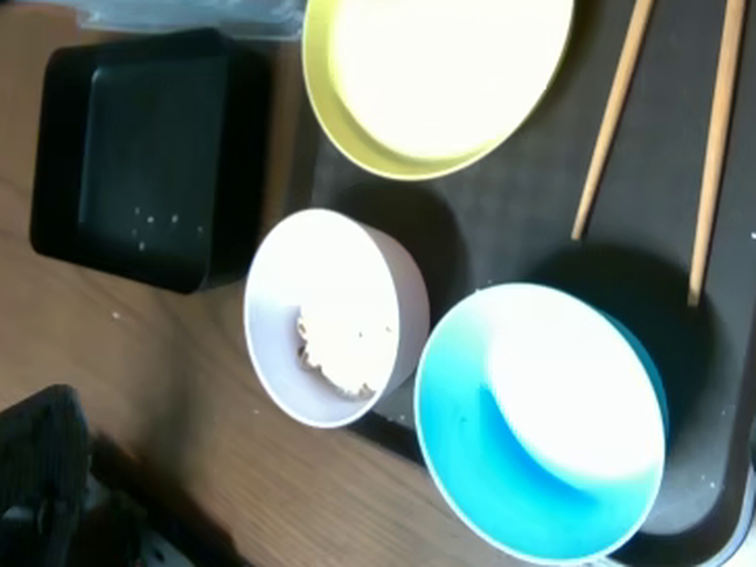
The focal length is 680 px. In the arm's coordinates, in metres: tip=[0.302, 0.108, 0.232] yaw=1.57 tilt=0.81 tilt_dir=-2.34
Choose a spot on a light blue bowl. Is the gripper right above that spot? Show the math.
Light blue bowl: pixel (553, 522)
Spot straight below the gripper: (750, 321)
Offset right in the picture ≈ -0.084 m
Offset up in the picture ≈ -0.096 m
Picture right, in the arm's axes = (cos(yaw), sin(yaw)) = (cos(1.57), sin(1.57)) = (0.001, 1.000)
Picture up, in the arm's axes = (-sin(yaw), cos(yaw)) = (-1.000, 0.001)
Move = offset right × picture right + offset up × picture up = -0.084 × (0.001, 1.000) + (-0.096) × (-1.000, 0.001) = (0.096, -0.084) m
Goal = tip + move = (0.302, 0.108) + (0.096, -0.084) = (0.398, 0.024) m
Distance to move = √(0.096² + (-0.084)²) = 0.128 m
Lined up (within 0.02 m)? 0.128 ≥ 0.02, so no
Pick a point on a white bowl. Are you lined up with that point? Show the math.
White bowl: pixel (327, 262)
Spot straight below the gripper: (750, 321)
Offset right in the picture ≈ -0.230 m
Offset up in the picture ≈ 0.024 m
Picture right, in the arm's axes = (cos(yaw), sin(yaw)) = (cos(1.57), sin(1.57)) = (0.001, 1.000)
Picture up, in the arm's axes = (-sin(yaw), cos(yaw)) = (-1.000, 0.001)
Move = offset right × picture right + offset up × picture up = -0.230 × (0.001, 1.000) + 0.024 × (-1.000, 0.001) = (-0.024, -0.230) m
Goal = tip + move = (0.302, 0.108) + (-0.024, -0.230) = (0.278, -0.122) m
Distance to move = √((-0.024)² + (-0.230)²) = 0.231 m
Lined up (within 0.02 m)? 0.231 ≥ 0.02, so no
